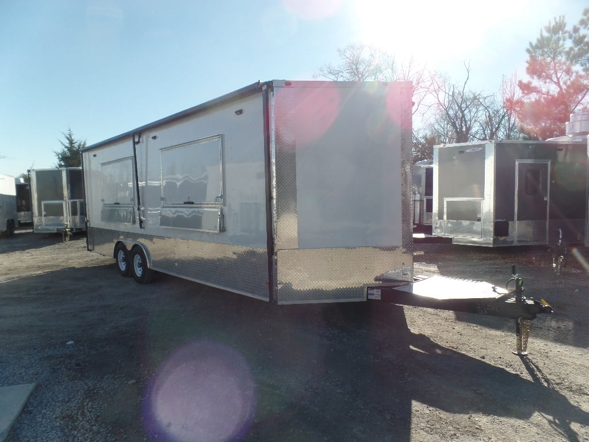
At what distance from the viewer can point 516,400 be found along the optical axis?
3.20 metres

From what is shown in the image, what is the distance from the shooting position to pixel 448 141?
1126 inches

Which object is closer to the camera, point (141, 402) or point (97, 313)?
point (141, 402)

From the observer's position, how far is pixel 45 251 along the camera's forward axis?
13.6m

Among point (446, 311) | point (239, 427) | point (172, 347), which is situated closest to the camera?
point (239, 427)

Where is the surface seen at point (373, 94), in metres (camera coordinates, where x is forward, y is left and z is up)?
(4.50, -0.85, 1.37)

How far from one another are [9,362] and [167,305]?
89.4 inches

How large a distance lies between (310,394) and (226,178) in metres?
2.81

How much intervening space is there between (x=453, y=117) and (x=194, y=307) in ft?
86.6

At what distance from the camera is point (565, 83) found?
813 inches

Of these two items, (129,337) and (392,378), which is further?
(129,337)

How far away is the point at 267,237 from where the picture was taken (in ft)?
15.0

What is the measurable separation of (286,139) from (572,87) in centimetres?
2154

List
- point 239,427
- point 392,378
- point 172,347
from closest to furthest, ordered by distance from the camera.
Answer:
1. point 239,427
2. point 392,378
3. point 172,347

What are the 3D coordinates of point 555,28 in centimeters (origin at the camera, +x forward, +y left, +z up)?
(2097, -1312, 968)

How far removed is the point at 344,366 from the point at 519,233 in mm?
6455

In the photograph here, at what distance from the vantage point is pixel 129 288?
7449mm

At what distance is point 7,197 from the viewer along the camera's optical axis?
19.6 metres

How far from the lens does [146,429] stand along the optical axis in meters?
2.91

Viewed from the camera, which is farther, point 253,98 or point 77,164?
point 77,164

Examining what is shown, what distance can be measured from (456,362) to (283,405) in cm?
177

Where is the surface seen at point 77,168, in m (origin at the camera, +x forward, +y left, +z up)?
(15.81, 8.24, 1.97)

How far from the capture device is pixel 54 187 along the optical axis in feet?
52.7
